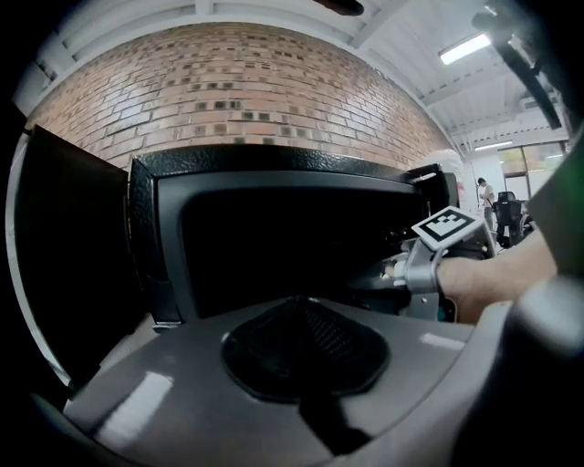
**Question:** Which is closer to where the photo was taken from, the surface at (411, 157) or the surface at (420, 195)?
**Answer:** the surface at (420, 195)

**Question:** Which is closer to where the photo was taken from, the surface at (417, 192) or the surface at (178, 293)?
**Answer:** the surface at (178, 293)

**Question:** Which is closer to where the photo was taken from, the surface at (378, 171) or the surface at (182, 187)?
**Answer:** the surface at (182, 187)

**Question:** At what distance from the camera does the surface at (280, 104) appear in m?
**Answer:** around 0.432m

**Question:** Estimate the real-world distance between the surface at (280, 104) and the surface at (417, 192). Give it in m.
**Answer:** around 0.577m

